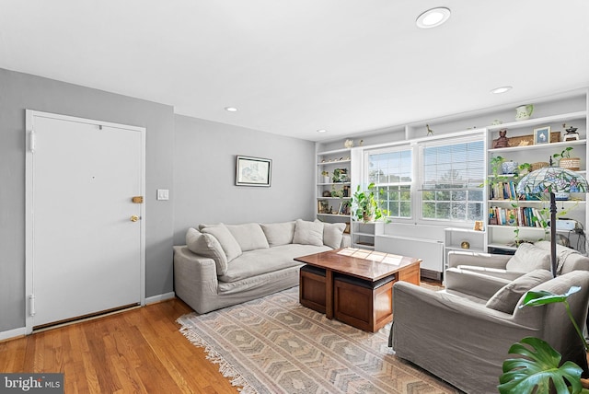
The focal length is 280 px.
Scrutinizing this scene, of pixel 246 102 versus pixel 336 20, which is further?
pixel 246 102

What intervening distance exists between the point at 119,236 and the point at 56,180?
2.50 ft

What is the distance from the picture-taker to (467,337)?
66.0 inches

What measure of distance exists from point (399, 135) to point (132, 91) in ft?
12.4

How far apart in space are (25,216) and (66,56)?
1.43 m

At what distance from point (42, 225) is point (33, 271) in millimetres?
414

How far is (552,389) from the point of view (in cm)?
144

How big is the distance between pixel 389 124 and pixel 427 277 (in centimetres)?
235

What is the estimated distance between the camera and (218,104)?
3322 millimetres

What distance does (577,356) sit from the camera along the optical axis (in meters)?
1.67

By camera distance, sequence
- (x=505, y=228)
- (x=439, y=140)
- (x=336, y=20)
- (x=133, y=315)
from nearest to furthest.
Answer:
(x=336, y=20)
(x=133, y=315)
(x=505, y=228)
(x=439, y=140)

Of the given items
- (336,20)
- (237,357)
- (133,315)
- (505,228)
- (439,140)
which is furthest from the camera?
(439,140)

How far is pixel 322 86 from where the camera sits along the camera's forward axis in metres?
2.78

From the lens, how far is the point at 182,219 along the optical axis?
12.3ft

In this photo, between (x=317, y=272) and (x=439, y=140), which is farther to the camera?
(x=439, y=140)

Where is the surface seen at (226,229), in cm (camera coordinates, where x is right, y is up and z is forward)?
(-90, -44, 369)

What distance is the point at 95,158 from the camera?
280cm

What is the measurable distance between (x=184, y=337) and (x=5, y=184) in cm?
201

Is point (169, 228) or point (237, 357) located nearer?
point (237, 357)

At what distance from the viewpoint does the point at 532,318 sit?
1.45 meters

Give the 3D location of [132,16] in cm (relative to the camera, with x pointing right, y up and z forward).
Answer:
(-99, 110, 168)

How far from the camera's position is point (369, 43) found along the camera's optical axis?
1979mm

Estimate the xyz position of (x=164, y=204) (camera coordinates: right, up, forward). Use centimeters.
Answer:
(-154, -9, 328)
